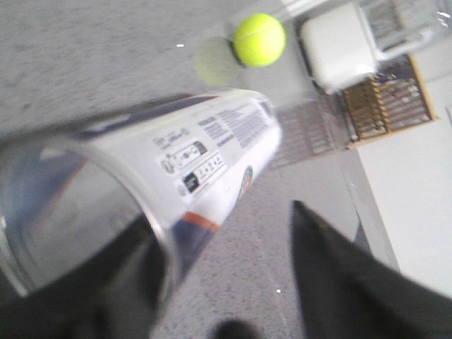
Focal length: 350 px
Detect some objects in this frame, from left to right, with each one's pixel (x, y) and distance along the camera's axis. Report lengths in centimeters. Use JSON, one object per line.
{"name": "white plastic container", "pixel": [184, 164], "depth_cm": 14.5}
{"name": "yellow tennis ball", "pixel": [260, 39], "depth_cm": 43.0}

